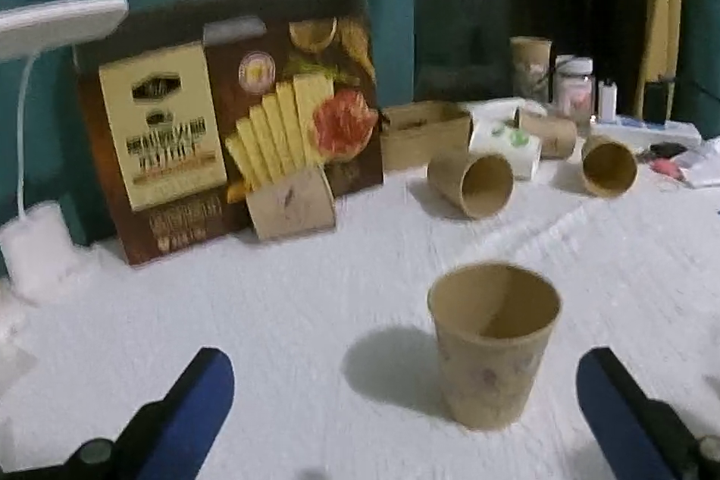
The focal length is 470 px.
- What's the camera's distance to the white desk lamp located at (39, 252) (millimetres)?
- 389 millimetres
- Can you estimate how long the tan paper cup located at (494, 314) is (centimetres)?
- 9.8 centimetres
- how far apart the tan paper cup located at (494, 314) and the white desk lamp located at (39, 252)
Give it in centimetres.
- 46.1 centimetres
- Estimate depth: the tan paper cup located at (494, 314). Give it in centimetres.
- 28.5 centimetres
